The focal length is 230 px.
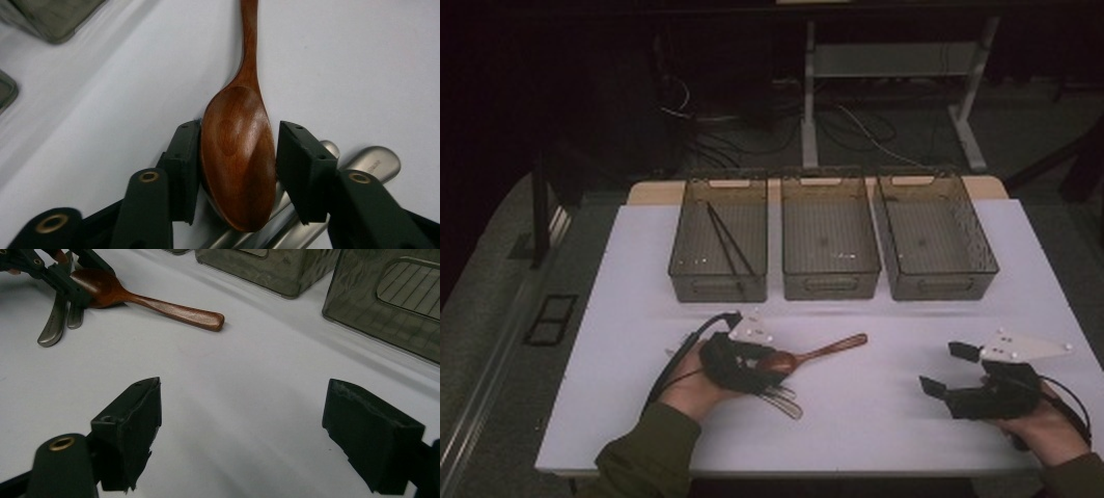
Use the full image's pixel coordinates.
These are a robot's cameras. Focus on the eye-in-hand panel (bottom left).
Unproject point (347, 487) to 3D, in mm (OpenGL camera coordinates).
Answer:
(64, -57, -113)

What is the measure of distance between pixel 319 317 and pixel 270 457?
5.39 inches

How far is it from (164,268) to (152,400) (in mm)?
255

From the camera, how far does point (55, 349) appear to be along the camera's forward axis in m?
0.202

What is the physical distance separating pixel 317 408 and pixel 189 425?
0.082m

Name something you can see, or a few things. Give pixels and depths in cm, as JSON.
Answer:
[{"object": "spoon", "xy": [154, 304], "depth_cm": 21.9}]

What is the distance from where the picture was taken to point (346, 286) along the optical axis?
17.3cm

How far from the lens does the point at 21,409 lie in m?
0.162

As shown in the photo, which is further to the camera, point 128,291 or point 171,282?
point 171,282

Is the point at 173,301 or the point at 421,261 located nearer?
the point at 421,261

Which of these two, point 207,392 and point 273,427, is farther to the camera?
point 207,392

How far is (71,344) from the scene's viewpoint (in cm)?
20.5

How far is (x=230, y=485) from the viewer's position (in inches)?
4.65

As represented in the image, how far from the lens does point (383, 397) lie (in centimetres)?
14.6

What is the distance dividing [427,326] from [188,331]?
6.91 inches

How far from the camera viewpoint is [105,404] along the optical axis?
0.159 metres

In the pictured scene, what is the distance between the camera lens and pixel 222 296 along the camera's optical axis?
23.5 centimetres

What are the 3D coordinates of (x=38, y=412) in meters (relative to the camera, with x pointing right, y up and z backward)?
(-0.129, -0.028, -0.159)
